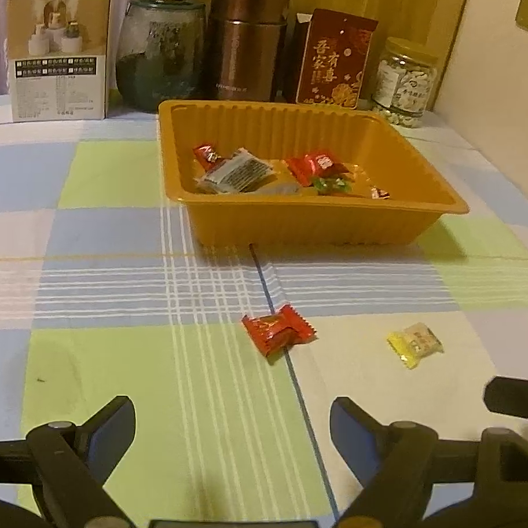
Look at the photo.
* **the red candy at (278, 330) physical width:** 28 mm
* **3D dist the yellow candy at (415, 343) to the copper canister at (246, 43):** 451 mm
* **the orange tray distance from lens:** 353 mm
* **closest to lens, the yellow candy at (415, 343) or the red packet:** The yellow candy
